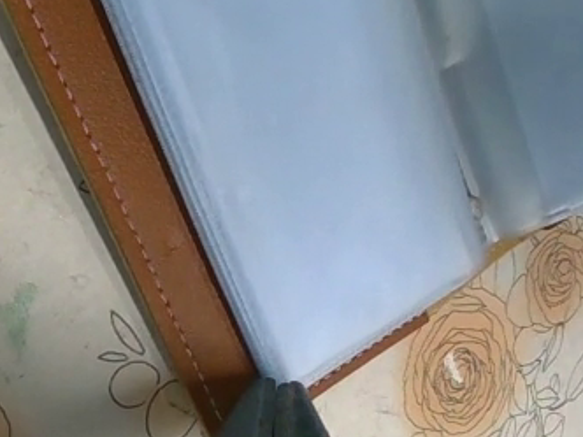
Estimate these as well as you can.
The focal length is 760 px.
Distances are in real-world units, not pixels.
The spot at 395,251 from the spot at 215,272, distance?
roughly 0.040 meters
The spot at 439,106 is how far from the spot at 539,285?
roughly 0.065 meters
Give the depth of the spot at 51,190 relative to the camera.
roughly 0.129 meters
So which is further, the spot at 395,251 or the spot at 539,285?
the spot at 539,285
